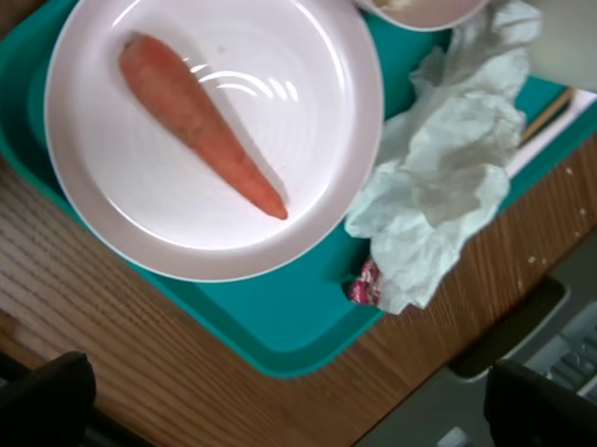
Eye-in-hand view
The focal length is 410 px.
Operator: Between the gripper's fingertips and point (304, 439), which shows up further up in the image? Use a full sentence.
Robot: The gripper's fingertips are further up in the image.
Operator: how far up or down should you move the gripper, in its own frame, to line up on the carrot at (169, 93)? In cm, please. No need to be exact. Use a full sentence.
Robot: The gripper's vertical error to the carrot at (169, 93), expressed in its own frame, is 4 centimetres up.
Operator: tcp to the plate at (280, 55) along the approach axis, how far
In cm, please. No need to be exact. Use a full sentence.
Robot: The forward offset of the plate at (280, 55) from the gripper's fingertips along the tool axis is 18 centimetres.
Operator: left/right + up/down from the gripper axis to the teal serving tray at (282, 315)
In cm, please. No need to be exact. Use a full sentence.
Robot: The sideways and vertical offset from the gripper's axis to the teal serving tray at (282, 315) is 1 centimetre left and 13 centimetres down.
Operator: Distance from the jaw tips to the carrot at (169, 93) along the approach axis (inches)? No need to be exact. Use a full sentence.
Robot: For the fingertips to be even with the carrot at (169, 93), the arm must advance 5 inches.
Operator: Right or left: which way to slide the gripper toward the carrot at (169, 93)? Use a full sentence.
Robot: Horizontally, the carrot at (169, 93) is offset from the gripper to the left.
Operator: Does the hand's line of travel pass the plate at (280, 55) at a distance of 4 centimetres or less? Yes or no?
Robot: No
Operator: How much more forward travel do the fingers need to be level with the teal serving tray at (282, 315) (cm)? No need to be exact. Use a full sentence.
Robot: The forward distance from the fingertips along the tool axis to the teal serving tray at (282, 315) is 19 centimetres.
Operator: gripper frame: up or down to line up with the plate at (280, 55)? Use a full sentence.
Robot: For pointing at the plate at (280, 55), the required vertical shift in the gripper's frame is up.
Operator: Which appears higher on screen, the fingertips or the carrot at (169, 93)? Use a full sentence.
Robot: In the photo, the carrot at (169, 93) appears higher than the fingertips.
